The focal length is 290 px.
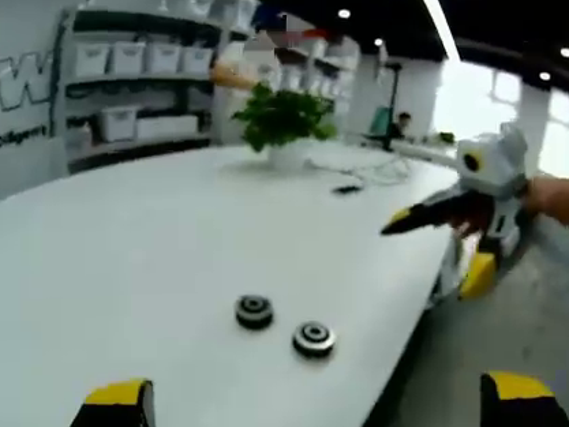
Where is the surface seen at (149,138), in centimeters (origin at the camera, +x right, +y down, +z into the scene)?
(-70.4, -40.2, 136.5)

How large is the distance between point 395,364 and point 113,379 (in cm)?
27.2

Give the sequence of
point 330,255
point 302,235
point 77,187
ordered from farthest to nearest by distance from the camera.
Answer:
point 77,187 > point 302,235 > point 330,255

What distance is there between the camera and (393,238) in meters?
0.50

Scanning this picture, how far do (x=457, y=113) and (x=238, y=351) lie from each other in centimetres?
490.2

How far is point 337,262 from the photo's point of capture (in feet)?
1.36

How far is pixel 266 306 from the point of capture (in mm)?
297

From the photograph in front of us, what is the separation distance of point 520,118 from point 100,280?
5208 millimetres

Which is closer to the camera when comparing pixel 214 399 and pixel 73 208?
pixel 214 399

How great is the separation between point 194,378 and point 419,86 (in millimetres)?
5040

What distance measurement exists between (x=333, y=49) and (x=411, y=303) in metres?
3.05

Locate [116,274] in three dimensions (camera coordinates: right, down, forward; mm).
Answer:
(-236, 78, 349)

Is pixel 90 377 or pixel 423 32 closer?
pixel 90 377

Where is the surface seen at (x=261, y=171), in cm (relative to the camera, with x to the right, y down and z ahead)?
(-7.2, -13.0, 88.1)

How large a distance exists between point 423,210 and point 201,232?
1.148 ft

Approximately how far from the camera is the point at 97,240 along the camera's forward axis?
1.423ft

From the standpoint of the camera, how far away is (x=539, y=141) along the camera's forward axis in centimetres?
314.6

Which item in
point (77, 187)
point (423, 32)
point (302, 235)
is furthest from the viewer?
point (423, 32)

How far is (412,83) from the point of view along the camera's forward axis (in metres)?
4.15

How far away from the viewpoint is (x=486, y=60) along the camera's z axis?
11.338 feet

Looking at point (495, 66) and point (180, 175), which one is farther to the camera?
point (495, 66)

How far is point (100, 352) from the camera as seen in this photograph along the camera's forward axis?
226mm

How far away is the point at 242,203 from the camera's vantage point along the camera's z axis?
611 millimetres
